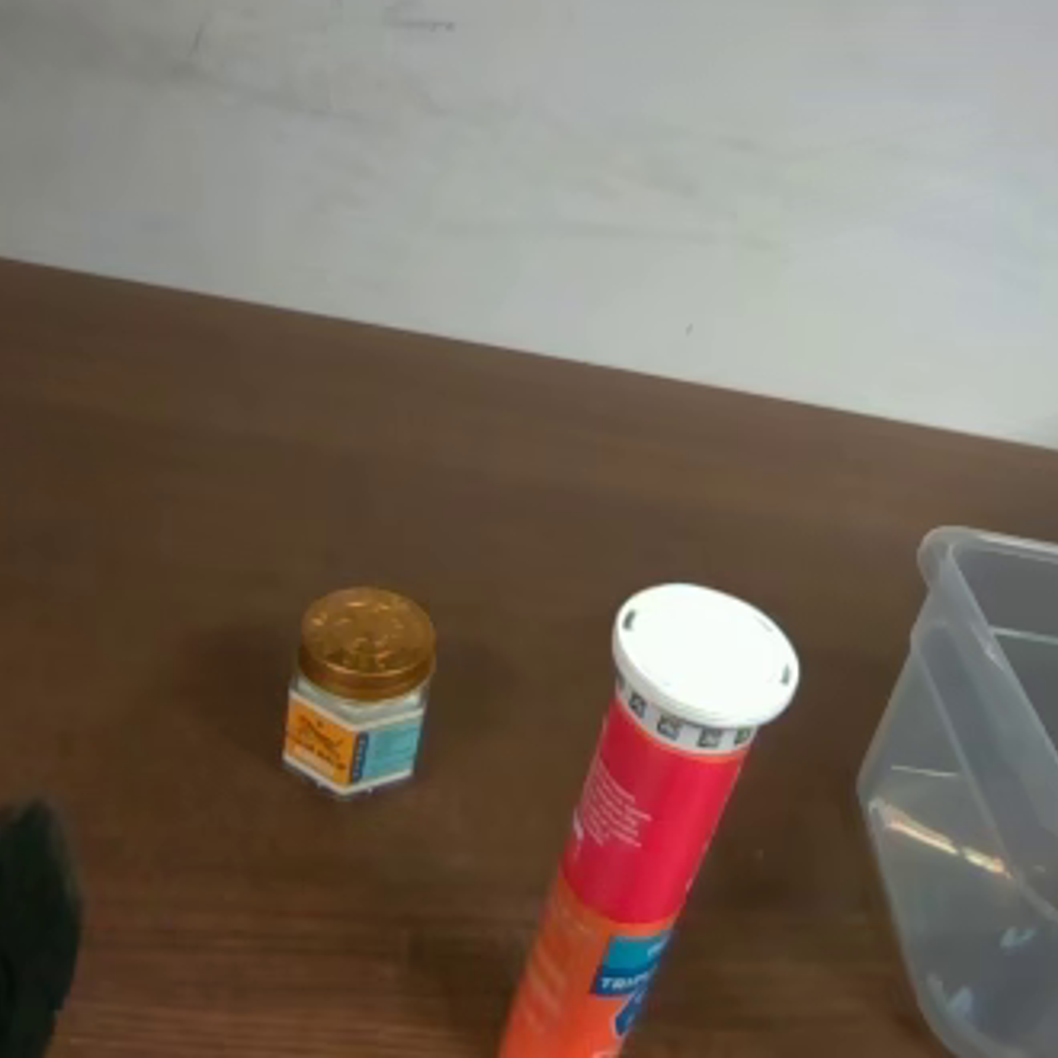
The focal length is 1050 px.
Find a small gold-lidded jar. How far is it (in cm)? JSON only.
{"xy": [367, 629], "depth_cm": 30.0}
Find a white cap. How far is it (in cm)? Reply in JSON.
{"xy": [700, 652], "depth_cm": 18.1}
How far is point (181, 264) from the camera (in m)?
0.594
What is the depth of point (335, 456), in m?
0.484
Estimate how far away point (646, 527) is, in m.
0.493
